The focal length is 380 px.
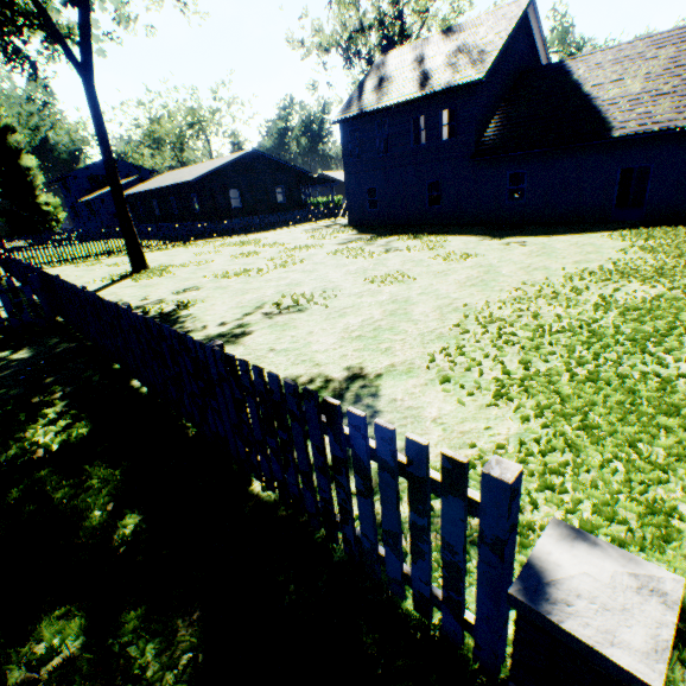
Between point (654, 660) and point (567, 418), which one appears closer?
point (654, 660)

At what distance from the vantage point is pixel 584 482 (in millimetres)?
2962

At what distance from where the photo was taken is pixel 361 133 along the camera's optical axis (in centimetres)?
2540

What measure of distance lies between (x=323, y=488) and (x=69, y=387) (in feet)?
17.4

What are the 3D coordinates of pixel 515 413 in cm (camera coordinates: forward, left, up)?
(401, -184, -75)

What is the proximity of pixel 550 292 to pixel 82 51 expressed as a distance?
683 inches

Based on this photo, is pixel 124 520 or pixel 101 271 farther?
pixel 101 271

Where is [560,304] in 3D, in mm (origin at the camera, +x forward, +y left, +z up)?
(7088, -4103, 725)

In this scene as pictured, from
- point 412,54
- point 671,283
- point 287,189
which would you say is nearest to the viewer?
point 671,283

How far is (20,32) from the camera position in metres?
13.3

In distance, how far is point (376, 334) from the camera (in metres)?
6.73

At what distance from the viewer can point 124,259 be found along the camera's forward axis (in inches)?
874

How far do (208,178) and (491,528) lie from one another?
120 ft

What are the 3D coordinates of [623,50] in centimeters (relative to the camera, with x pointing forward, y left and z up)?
(1836, -1367, 1424)

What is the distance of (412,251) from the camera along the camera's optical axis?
14.8m

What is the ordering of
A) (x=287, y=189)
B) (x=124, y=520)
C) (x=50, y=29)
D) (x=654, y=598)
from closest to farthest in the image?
1. (x=654, y=598)
2. (x=124, y=520)
3. (x=50, y=29)
4. (x=287, y=189)

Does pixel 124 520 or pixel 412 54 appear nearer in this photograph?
pixel 124 520

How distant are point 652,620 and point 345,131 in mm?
29449

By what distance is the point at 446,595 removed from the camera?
194 centimetres

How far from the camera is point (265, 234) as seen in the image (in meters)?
28.8

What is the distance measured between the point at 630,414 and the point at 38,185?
5868 cm

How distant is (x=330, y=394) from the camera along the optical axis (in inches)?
192

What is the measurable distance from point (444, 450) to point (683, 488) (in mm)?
2569
